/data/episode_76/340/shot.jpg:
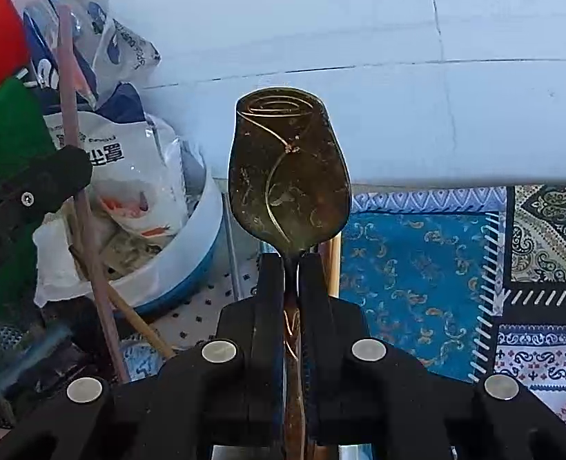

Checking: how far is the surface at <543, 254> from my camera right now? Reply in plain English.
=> The distance between the lens and the surface at <543, 254> is 32.7 centimeters.
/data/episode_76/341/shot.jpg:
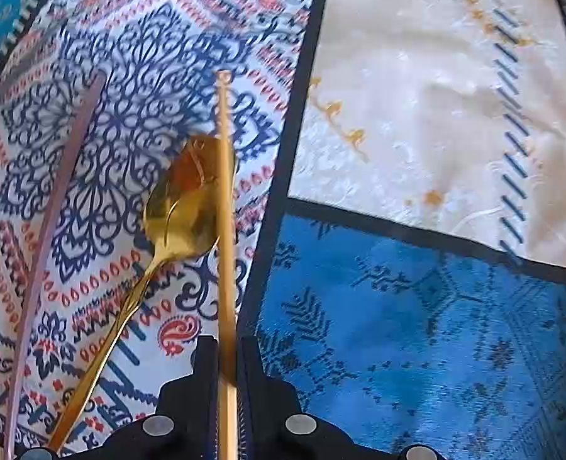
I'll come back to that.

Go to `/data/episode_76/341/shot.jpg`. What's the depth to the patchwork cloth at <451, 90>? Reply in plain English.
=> The z-distance from the camera to the patchwork cloth at <451, 90> is 16.3 centimeters.
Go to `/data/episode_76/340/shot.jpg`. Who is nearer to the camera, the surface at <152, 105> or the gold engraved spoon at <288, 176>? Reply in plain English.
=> In the depth comparison of the surface at <152, 105> and the gold engraved spoon at <288, 176>, the closer one is the gold engraved spoon at <288, 176>.
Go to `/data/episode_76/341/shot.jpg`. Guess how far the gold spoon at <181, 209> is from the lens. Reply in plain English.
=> The camera's distance to the gold spoon at <181, 209> comes out to 13.8 centimeters.
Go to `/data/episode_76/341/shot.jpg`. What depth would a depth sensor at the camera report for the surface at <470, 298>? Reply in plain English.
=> The camera sees the surface at <470, 298> at a depth of 14.1 centimeters.
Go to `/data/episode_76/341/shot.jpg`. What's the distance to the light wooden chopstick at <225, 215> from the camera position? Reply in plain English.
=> The estimated depth of the light wooden chopstick at <225, 215> from the camera is 12.6 centimeters.
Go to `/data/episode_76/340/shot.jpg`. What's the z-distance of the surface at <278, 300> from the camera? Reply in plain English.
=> The surface at <278, 300> appears at a camera distance of 10.2 centimeters.
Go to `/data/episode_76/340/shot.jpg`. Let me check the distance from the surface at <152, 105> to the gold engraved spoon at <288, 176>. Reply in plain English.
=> In the real scene, the surface at <152, 105> and the gold engraved spoon at <288, 176> are separated by 34.3 centimeters, point to point.
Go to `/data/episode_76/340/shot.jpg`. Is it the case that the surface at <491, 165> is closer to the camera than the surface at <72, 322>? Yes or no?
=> Yes.
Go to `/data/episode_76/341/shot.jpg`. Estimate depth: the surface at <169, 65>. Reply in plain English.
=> The picture puts the surface at <169, 65> at a depth of 16.5 centimeters.
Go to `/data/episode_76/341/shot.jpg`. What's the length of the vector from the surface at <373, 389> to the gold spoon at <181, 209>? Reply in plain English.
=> The estimated distance from the gold spoon at <181, 209> to the surface at <373, 389> is 9.8 centimeters.
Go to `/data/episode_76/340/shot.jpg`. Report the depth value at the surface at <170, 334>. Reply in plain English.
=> Looking through the camera, the surface at <170, 334> is about 36.9 centimeters away.
